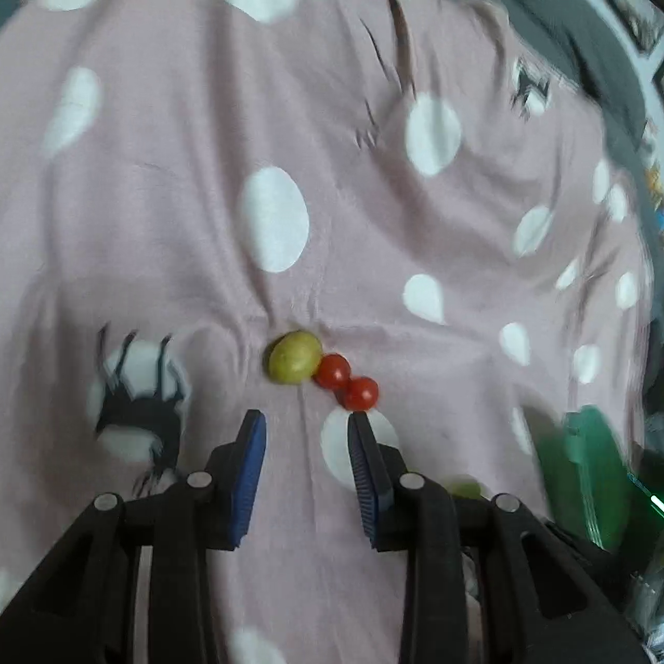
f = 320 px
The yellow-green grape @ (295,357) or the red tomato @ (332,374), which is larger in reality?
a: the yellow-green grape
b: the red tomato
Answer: a
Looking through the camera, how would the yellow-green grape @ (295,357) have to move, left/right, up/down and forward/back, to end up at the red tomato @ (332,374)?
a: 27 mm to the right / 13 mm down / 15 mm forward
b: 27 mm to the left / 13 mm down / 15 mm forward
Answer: a
